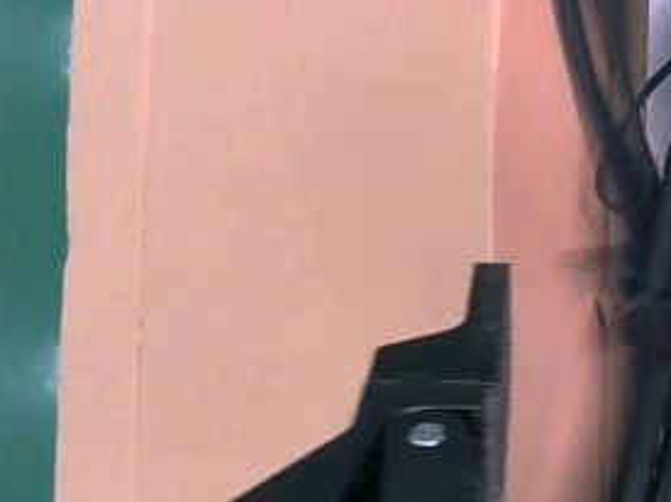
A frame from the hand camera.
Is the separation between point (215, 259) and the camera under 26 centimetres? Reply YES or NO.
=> NO.
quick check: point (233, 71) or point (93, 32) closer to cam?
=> Point (233, 71).
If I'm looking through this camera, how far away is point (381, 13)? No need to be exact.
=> 34 centimetres.
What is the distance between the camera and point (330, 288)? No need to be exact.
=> 36 centimetres.
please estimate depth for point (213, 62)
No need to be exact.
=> 41 centimetres.
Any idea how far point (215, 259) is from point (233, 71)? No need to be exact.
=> 7 centimetres.
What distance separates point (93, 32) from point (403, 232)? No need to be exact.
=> 20 centimetres.
